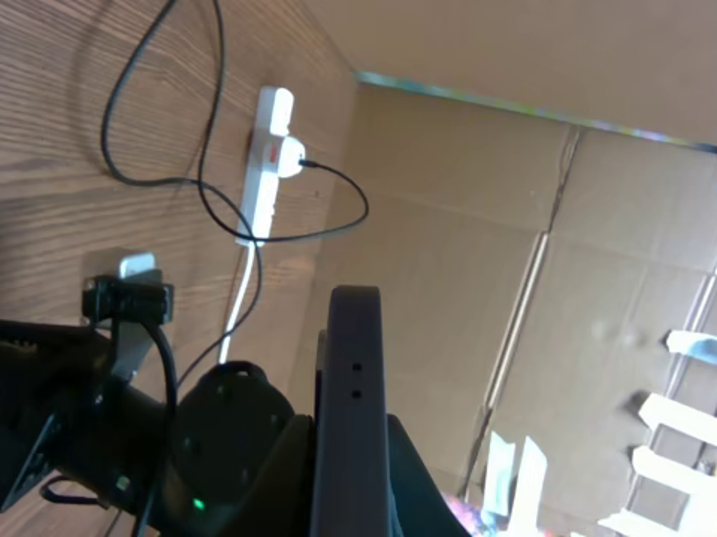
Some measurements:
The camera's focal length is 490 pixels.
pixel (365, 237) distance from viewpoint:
104.9 centimeters.
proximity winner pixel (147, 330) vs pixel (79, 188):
Pixel (147, 330).
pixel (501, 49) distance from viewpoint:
65.7 centimeters.
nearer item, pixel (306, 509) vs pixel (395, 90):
Pixel (306, 509).
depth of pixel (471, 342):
102.6 centimeters.
